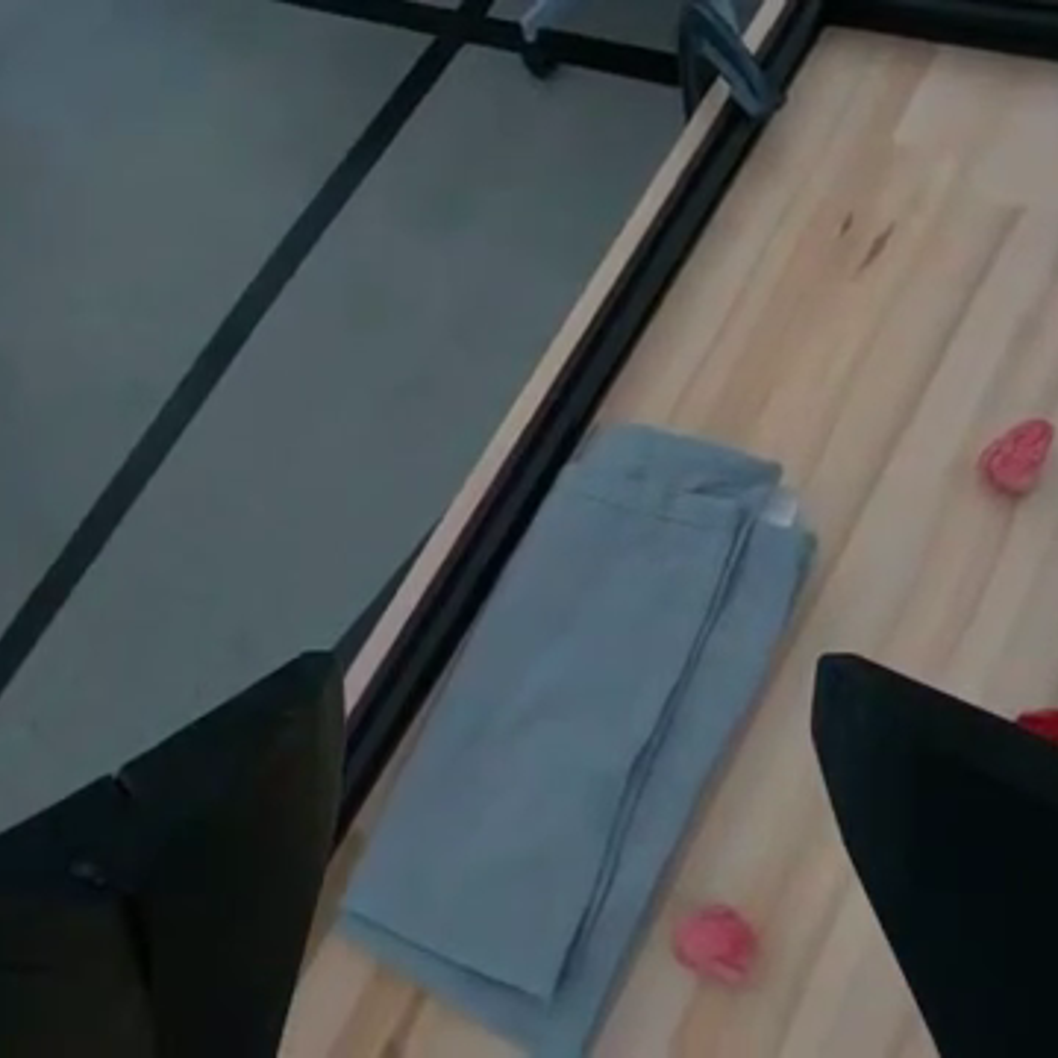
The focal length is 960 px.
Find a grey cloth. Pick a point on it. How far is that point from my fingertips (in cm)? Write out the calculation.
Where the fingertips would meet: pixel (582, 704), depth ≈ 11.0 cm
Grey cloth: pixel (595, 700), depth ≈ 39.4 cm
Ahead = object depth - fingertip depth = 39.4 - 11.0 = 28.4 cm
Right of the fingertips ≈ 3.1 cm
Down from the fingertips ≈ 4.8 cm
Distance = sqrt(ahead^2 + right^2 + down^2) = sqrt(28.4^2 + 3.1^2 + 4.8^2) = 29.0 cm
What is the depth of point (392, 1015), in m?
0.380
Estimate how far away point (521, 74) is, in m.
1.805
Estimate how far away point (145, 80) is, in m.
2.114
